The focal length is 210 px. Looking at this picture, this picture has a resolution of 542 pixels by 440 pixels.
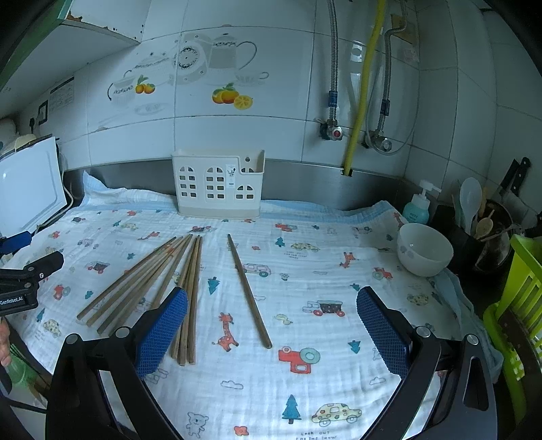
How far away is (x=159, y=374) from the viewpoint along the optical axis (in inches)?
6.20

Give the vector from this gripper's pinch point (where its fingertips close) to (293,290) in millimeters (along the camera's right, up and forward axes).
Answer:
(33, -50, 157)

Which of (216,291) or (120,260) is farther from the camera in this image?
(120,260)

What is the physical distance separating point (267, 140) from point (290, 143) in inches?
2.25

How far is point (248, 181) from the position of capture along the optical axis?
0.41 m

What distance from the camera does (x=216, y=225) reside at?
1.367 feet

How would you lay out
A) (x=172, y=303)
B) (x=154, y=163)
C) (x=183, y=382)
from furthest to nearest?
(x=154, y=163), (x=183, y=382), (x=172, y=303)

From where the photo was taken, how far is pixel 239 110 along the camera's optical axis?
436 mm

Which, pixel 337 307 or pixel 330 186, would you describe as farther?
pixel 330 186

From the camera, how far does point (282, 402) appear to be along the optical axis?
0.15m

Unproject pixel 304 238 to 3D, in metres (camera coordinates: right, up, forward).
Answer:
(0.068, -0.017, 0.405)

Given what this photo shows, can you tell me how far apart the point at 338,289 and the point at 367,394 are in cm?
16.6

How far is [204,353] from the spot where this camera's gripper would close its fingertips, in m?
0.14

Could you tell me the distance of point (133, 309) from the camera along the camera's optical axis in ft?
0.72

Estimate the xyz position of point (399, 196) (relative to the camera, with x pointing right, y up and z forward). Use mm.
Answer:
(378, 100, 521)

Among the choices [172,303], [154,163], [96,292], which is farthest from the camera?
[154,163]

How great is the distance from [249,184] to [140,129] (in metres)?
0.36

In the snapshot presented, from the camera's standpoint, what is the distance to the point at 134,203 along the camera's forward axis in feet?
1.55

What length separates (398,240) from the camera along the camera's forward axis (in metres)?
0.34

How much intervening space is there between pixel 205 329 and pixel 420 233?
16.92 inches

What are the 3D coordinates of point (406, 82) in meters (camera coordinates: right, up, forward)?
(0.380, 0.411, 0.374)

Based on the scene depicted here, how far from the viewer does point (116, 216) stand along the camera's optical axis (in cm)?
42.0

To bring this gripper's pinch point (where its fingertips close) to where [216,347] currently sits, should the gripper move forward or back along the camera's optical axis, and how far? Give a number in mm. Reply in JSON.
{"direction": "forward", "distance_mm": 72}

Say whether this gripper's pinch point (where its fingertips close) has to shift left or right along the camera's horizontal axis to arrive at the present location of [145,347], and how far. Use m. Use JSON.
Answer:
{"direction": "left", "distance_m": 0.048}

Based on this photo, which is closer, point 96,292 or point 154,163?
point 96,292

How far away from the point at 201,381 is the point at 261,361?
0.07 metres

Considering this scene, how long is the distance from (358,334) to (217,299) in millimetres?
189
